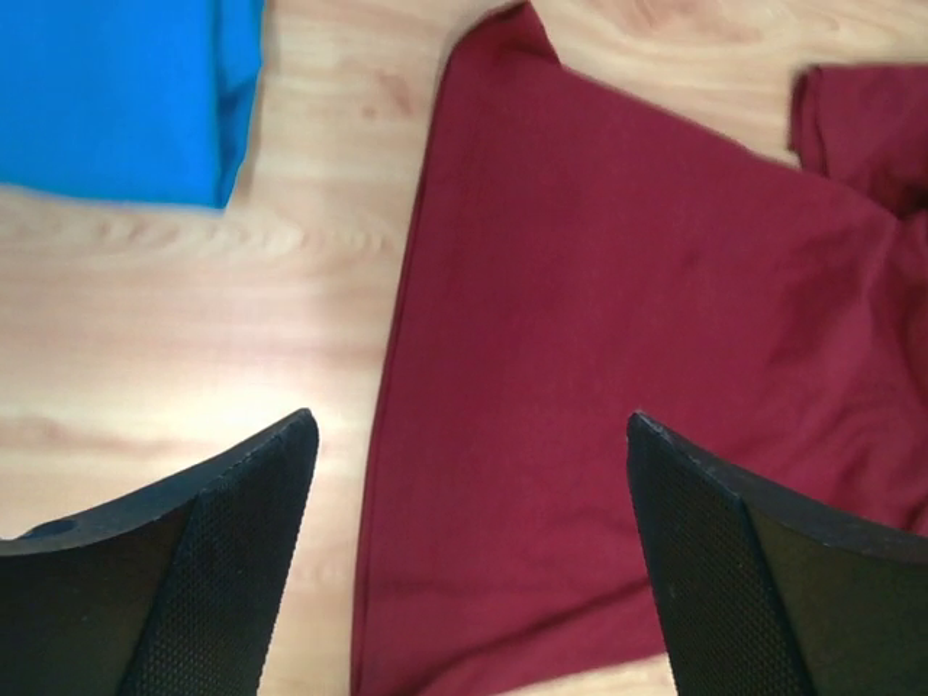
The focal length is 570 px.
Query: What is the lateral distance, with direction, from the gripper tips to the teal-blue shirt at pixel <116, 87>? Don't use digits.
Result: fifteen centimetres to the left
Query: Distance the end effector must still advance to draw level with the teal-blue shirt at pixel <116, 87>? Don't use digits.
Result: sixteen centimetres
